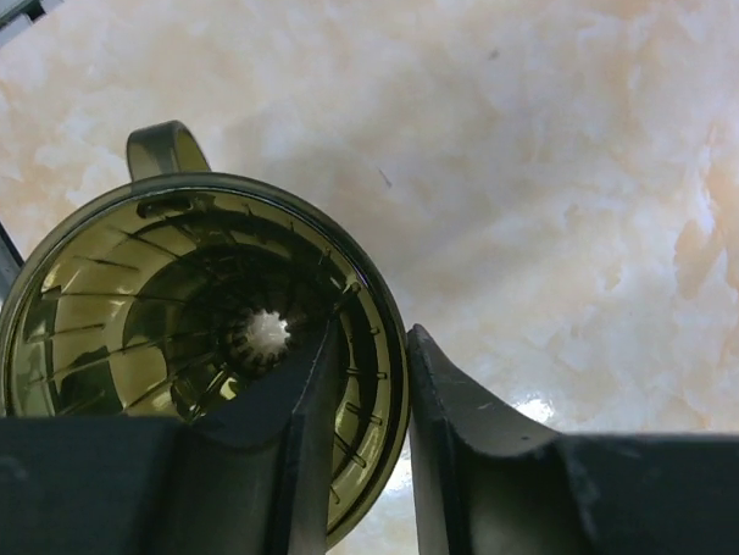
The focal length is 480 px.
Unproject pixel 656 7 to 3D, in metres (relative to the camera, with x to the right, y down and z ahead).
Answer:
(0.103, -0.096, 0.168)

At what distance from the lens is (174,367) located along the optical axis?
0.532 ft

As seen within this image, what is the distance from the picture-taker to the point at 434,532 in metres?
0.076

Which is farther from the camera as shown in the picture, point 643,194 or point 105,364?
point 643,194

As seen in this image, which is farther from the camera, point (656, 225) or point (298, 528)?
point (656, 225)

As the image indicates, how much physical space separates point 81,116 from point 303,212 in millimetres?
136

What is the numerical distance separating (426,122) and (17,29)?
0.181 m

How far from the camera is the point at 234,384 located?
17.5cm

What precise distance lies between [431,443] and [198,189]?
0.088m

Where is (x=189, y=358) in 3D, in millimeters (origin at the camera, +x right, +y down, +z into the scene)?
(-63, 28, 167)

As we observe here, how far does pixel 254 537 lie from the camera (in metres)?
0.058

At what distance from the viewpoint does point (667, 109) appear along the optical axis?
0.173 metres

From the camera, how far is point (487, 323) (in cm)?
19.2

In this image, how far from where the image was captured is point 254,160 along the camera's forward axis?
0.634 ft

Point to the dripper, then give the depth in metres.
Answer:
(131, 310), 0.149 metres

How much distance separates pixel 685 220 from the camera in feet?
0.583

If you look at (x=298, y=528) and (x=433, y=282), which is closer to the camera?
(x=298, y=528)

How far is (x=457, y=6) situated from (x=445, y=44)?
0.014 m
